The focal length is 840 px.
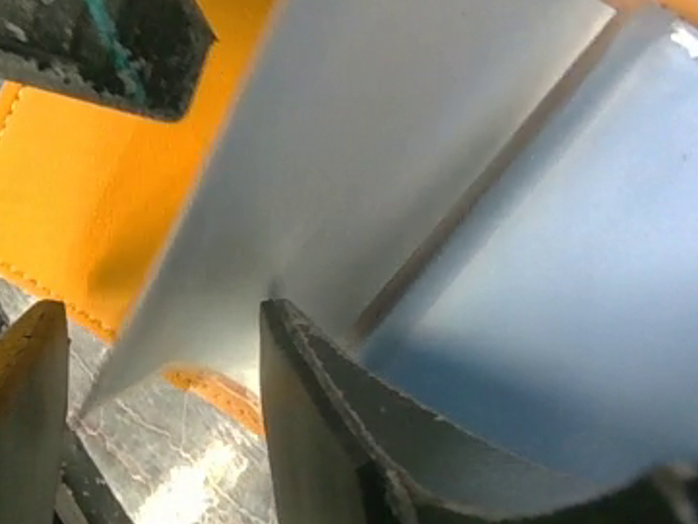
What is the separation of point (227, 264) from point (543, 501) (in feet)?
0.276

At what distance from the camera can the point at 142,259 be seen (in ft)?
0.487

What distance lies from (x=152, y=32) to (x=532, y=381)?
8.4 cm

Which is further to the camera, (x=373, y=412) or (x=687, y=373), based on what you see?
(x=687, y=373)

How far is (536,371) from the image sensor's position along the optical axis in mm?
142

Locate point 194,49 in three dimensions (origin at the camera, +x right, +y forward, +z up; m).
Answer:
(-0.018, 0.096, 0.025)

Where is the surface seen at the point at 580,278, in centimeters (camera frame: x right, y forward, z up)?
(3.4, 13.6, -0.2)

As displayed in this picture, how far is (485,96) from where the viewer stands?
139 mm

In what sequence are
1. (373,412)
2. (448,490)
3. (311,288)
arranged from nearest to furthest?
(448,490), (373,412), (311,288)

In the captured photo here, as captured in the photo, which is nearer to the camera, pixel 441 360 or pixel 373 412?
pixel 373 412

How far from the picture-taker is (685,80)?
0.127 metres

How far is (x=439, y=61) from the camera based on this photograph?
0.136 m

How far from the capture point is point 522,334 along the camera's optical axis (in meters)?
0.142

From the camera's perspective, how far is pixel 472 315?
0.144m

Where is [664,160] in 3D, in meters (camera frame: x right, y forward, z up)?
(0.043, 0.128, 0.015)

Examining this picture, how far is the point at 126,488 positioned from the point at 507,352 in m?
0.099

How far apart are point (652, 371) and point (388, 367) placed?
0.041 metres

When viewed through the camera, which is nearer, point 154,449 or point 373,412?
point 373,412

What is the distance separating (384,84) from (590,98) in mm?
30

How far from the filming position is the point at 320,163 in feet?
0.457

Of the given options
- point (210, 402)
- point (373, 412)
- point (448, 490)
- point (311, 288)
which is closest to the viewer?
point (448, 490)

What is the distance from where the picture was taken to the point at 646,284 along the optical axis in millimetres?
132

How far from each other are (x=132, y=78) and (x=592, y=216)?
74 millimetres
